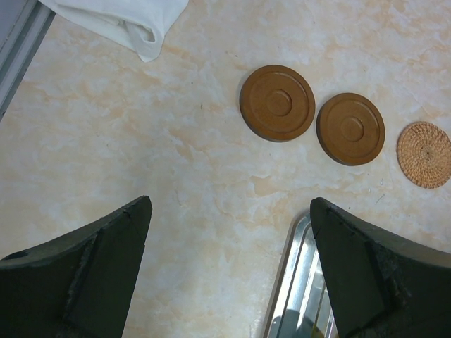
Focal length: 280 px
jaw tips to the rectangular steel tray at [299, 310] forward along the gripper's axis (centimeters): 0.9
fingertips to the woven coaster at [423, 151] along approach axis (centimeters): 22.2
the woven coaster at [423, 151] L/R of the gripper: right
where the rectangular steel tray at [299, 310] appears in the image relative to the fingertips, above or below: below
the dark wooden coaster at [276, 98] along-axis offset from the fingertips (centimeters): 24.4
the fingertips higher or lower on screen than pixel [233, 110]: lower
